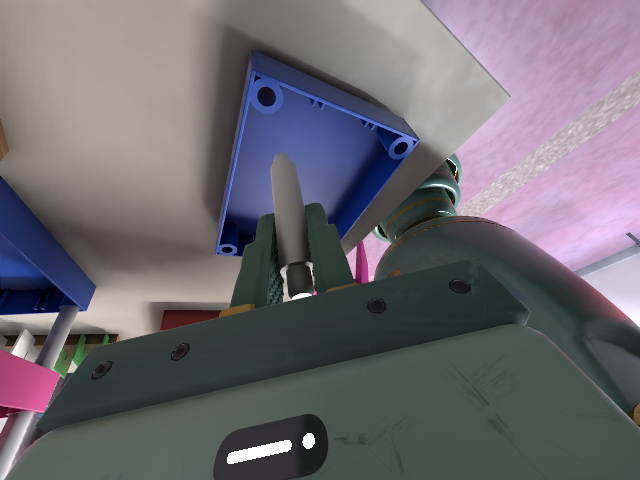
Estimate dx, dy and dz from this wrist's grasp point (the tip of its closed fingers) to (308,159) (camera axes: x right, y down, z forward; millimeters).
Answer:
(4, -74, 104)

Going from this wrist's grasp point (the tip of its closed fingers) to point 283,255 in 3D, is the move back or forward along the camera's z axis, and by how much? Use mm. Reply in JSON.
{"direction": "back", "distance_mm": 34}

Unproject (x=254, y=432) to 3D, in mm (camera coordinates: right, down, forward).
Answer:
(-11, 33, 42)

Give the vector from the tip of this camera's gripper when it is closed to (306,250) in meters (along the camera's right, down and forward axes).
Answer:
(0.010, 0.016, -0.033)

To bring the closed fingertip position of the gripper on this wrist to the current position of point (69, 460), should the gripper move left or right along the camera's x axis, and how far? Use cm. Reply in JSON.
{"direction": "left", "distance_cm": 3.0}

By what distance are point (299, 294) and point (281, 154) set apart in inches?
4.07

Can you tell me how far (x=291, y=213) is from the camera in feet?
0.428

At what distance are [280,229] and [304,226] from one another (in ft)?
0.042

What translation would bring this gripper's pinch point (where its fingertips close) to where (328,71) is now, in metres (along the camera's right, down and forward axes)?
(0.023, -0.127, 0.046)

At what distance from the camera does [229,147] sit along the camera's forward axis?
0.234m

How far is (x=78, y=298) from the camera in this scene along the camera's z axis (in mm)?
330

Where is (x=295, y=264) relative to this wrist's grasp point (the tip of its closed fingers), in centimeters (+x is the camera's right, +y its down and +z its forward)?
(0.5, 2.3, -3.7)

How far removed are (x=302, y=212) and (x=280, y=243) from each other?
0.024 meters

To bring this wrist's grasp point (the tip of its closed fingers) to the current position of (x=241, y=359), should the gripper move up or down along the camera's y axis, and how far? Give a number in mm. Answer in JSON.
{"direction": "down", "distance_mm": 38}

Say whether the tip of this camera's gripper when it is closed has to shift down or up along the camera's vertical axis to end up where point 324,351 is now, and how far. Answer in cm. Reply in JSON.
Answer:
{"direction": "down", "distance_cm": 3.5}

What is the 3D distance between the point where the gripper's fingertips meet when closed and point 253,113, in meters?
0.122

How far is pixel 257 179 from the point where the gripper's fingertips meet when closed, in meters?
0.136

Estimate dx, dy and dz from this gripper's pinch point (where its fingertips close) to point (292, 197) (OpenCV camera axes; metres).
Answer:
(0.001, -0.013, -0.013)

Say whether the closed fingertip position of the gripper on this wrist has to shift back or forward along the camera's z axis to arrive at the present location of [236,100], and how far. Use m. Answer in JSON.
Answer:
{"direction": "forward", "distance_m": 0.051}

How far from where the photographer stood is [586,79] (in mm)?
1063
